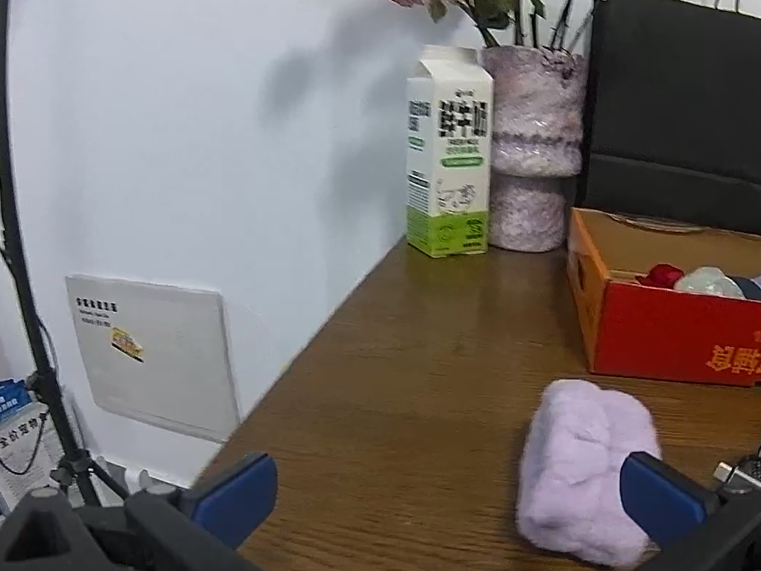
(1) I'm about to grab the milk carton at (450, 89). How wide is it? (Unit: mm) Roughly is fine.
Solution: 92 mm
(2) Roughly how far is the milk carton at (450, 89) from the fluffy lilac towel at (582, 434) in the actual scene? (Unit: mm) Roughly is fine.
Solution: 431 mm
